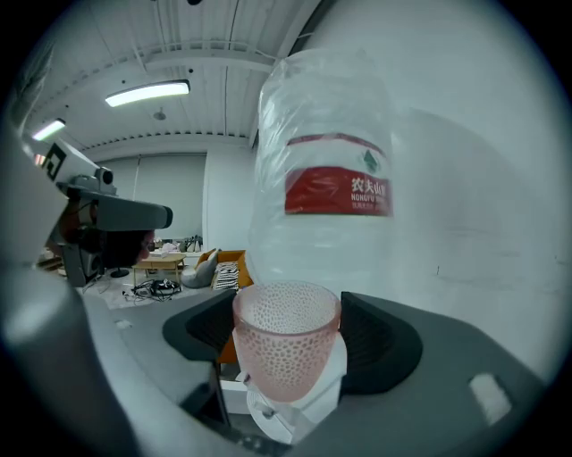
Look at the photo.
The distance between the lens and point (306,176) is 14.9 centimeters.
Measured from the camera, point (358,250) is 16.4 centimeters away.
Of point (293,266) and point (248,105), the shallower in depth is point (293,266).
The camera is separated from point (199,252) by 242.3 centimeters.
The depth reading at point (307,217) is 15.4 centimeters.
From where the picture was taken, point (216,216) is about 249.4 centimeters away.
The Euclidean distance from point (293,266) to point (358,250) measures 8.8 centimeters.
